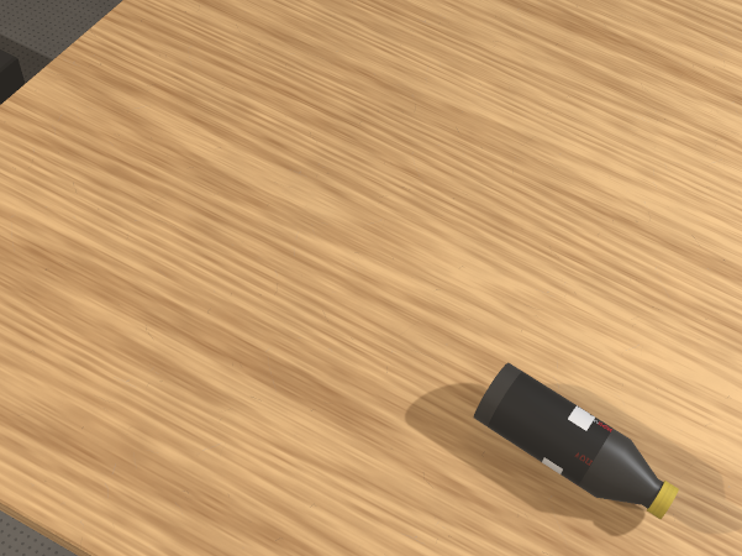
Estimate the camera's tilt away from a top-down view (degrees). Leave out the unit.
35
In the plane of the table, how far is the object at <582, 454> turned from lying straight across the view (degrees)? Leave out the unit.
36
